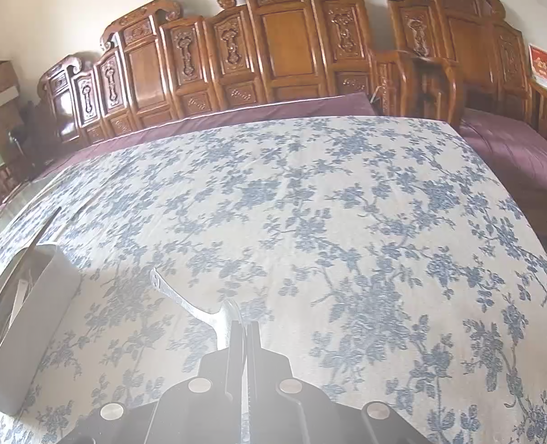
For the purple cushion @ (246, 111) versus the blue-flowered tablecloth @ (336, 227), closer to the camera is the blue-flowered tablecloth.
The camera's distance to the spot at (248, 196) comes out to 34.9 centimetres.
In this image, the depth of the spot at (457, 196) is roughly 29.5 centimetres.
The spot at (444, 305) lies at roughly 18.9 centimetres from the camera.
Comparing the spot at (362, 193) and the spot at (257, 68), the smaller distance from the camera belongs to the spot at (362, 193).
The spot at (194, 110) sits 122.3 centimetres from the camera.
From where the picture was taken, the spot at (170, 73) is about 114.8 centimetres away.
